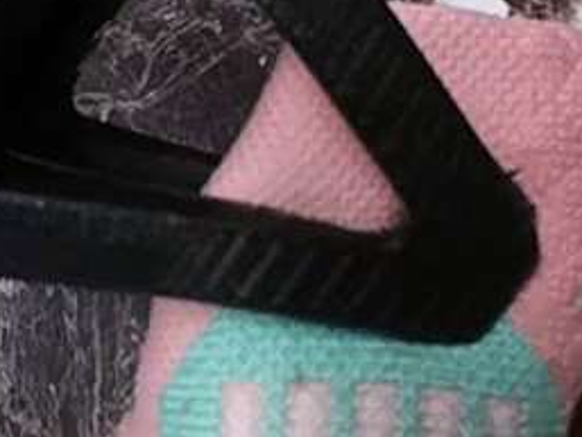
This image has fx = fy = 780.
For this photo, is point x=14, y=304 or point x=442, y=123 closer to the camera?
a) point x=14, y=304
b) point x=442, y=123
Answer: b)
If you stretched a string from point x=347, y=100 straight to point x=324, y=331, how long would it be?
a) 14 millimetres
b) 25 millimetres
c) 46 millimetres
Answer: b)
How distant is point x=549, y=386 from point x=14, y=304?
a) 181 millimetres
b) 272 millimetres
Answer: a)
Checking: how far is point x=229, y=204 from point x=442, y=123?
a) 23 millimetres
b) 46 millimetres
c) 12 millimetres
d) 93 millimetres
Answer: a)
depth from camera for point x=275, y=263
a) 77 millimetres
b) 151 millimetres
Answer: a)
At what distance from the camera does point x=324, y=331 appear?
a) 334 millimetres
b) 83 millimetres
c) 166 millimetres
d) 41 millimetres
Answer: b)
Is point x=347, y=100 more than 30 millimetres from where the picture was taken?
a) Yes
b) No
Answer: a)
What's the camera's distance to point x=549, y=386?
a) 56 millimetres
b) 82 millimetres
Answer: b)
